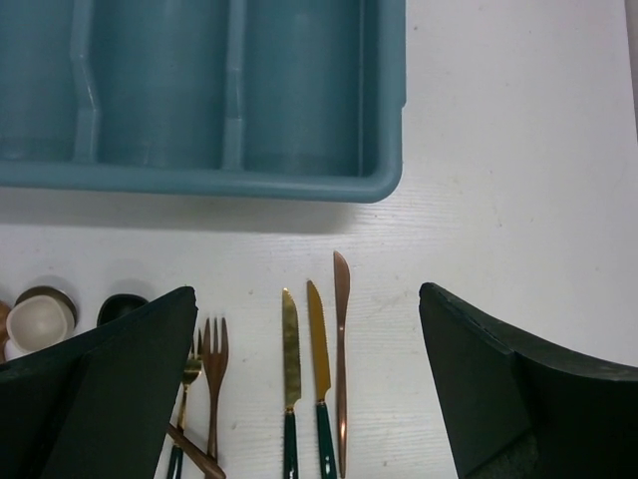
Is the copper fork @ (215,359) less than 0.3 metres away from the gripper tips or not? Yes
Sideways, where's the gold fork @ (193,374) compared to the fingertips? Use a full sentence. With respect to the gripper tips, the lateral displacement of the gold fork @ (193,374) is 0.111 metres left.
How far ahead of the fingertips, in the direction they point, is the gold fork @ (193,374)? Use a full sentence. The approach-axis offset between the TCP and the gold fork @ (193,374) is 0.058 metres.
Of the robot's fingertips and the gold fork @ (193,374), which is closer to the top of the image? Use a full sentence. The robot's fingertips are nearer the top of the image than the gold fork @ (193,374).
